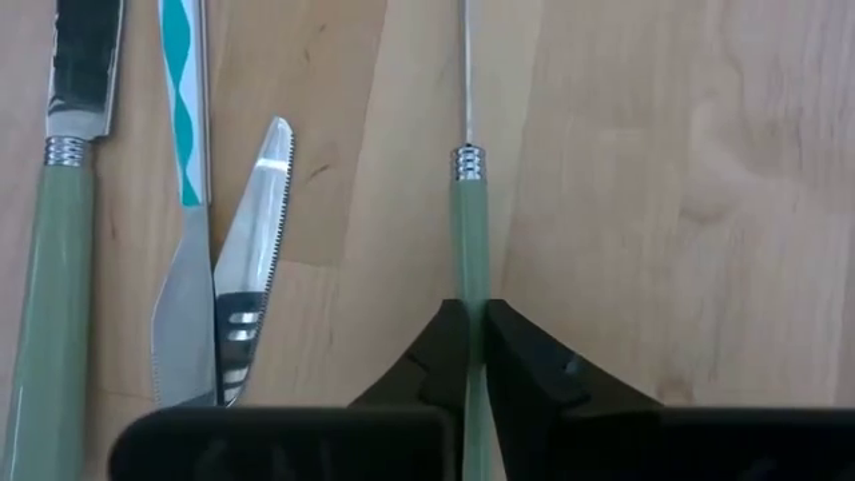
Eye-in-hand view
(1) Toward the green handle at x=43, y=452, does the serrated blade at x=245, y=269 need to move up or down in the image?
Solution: down
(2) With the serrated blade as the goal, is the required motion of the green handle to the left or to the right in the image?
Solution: right
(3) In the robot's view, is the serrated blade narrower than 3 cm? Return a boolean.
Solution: true
